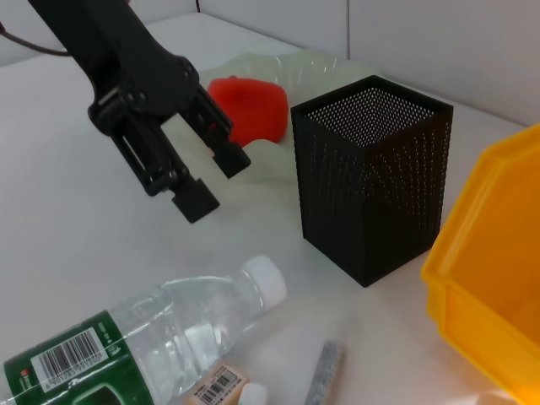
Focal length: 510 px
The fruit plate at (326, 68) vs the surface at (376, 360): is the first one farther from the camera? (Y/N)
Y
